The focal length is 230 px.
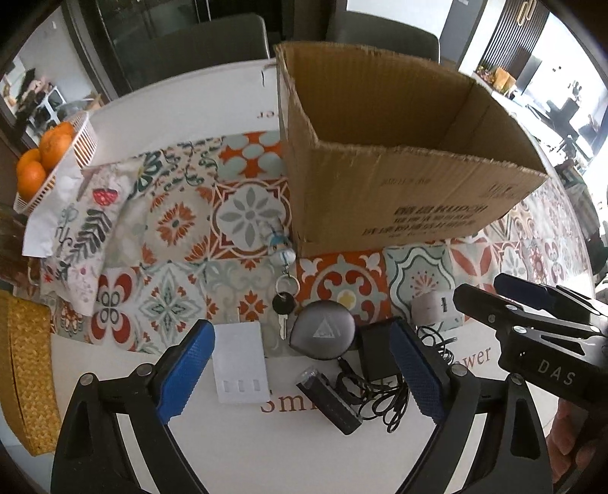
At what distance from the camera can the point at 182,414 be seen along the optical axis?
0.588 feet

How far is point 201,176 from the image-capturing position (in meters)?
0.270

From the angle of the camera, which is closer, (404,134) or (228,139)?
(404,134)

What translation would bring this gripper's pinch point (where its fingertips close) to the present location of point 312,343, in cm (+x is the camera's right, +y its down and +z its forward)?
(1.0, 3.6, 5.5)

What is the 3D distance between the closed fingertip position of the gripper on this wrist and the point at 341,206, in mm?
71

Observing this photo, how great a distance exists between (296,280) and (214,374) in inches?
4.93

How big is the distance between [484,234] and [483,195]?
0.549ft

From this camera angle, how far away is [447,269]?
9.33 inches

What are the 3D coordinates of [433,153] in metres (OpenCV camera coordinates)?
(0.066, -0.052, 0.094)

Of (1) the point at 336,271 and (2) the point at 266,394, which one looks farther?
(1) the point at 336,271

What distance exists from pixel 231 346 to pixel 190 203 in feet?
0.574

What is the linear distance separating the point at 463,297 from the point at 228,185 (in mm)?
264

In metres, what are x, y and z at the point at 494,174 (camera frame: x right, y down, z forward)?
(0.129, -0.056, 0.108)

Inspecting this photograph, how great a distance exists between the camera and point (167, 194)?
26.0cm

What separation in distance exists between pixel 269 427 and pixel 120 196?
325 millimetres

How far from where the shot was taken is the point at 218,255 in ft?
0.774

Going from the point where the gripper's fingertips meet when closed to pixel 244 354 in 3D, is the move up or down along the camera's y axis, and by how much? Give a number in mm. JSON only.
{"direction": "down", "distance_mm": 50}

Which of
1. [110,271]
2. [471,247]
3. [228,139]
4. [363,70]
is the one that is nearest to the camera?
[363,70]

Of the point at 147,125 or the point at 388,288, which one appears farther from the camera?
the point at 147,125

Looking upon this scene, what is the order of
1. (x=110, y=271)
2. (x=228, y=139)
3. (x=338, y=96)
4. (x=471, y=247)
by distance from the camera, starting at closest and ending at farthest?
(x=338, y=96)
(x=110, y=271)
(x=471, y=247)
(x=228, y=139)

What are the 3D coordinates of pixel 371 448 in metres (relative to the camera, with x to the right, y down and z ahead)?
(0.072, 0.196, 0.173)

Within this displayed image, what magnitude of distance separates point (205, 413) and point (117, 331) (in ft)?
0.458

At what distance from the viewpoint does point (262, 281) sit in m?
0.228

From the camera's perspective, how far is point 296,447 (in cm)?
17.4

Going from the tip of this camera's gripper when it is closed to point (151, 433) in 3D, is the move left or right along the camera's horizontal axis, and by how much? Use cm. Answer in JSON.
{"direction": "left", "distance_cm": 4.1}

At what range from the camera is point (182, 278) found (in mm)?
226

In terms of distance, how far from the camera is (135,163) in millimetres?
242
